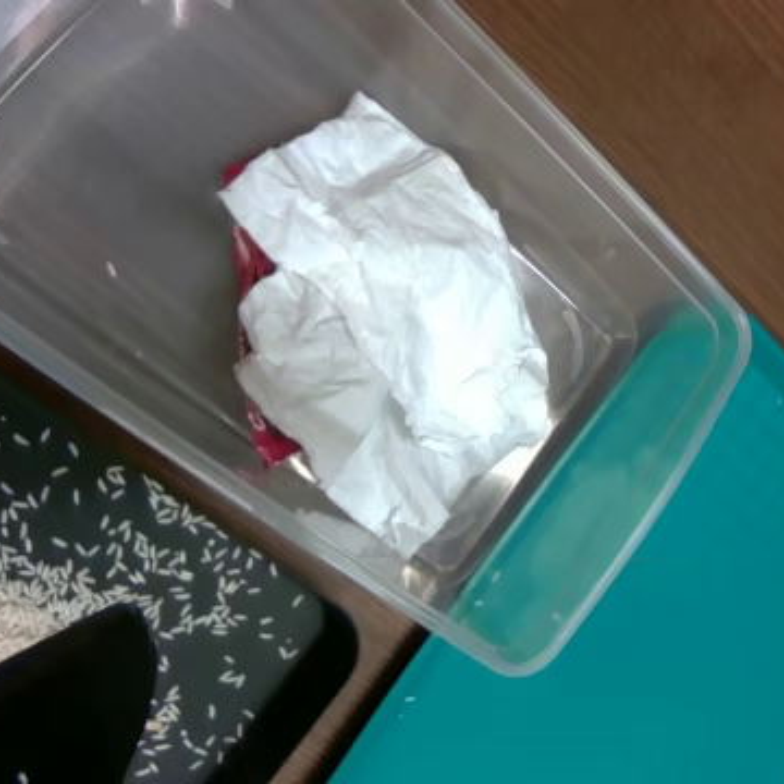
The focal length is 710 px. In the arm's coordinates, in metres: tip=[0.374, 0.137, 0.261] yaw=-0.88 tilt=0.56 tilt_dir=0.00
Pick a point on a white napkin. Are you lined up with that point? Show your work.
White napkin: pixel (393, 371)
Going straight down, the gripper lands at: (300, 454)
Gap right in the picture ≈ 0.039 m
Gap up in the picture ≈ 0.036 m
Picture right, in the arm's axes = (cos(yaw), sin(yaw)) = (cos(-0.88), sin(-0.88)) = (0.637, -0.771)
Picture up, in the arm's axes = (-sin(yaw), cos(yaw)) = (0.771, 0.637)
Move = gap right × picture right + gap up × picture up = 0.039 × (0.637, -0.771) + 0.036 × (0.771, 0.637) = (0.053, -0.007) m
New position = tip + move = (0.374, 0.137) + (0.053, -0.007) = (0.427, 0.130) m
Distance to move = √(0.053² + (-0.007)²) = 0.053 m
Lined up (within 0.02 m)? 0.053 ≥ 0.02, so no
